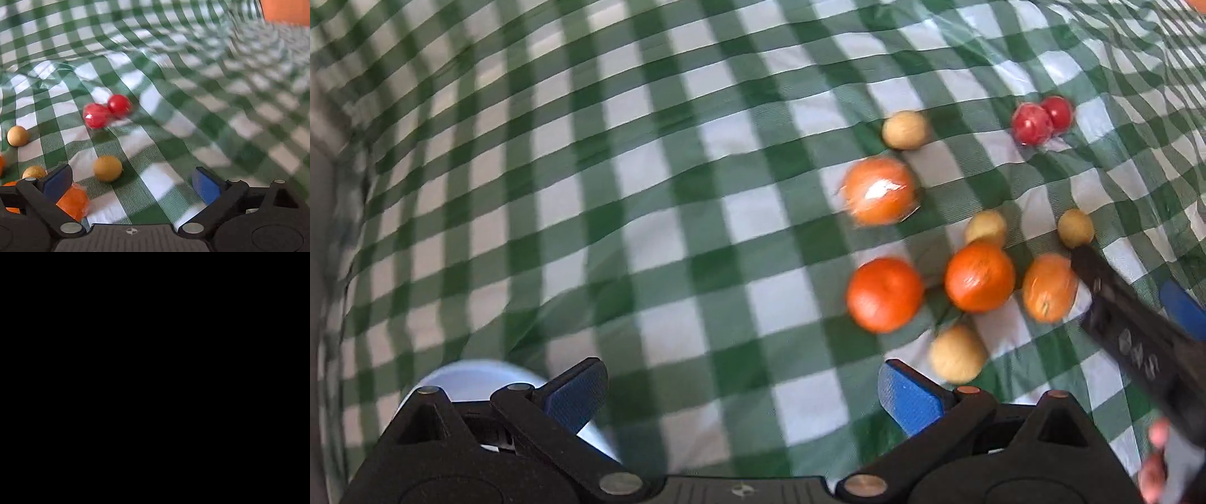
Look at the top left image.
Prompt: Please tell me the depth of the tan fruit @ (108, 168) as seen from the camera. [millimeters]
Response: Approximately 180mm.

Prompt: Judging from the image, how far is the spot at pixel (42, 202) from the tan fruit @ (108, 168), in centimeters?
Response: approx 11.3cm

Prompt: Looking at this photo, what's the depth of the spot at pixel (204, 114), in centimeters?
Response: I'd say 22.4cm.

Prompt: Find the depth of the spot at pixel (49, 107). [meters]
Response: Roughly 0.269m.

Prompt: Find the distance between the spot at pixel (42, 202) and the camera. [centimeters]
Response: 6.7cm from the camera.

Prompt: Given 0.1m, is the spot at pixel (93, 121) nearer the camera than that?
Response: no

